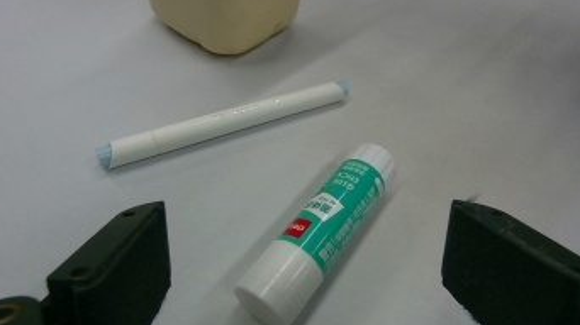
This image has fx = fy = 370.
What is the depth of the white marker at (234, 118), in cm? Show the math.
True size: about 14.5 cm
Opposite edges: (98, 158), (346, 87)
Size in the image = sqrt((346 - 98)^2 + (158 - 87)^2) = 258 px
Depth = focal length * true size / size in the image = 370 * 14.5 / 258 = 20.8 cm
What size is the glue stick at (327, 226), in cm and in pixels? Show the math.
True size: about 9.9 cm
Opposite edges: (253, 316), (389, 153)
Size in the image = sqrt((389 - 253)^2 + (316 - 153)^2) = 212 px
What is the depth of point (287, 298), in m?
0.14
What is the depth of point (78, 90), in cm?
21.5
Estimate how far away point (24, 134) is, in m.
0.19
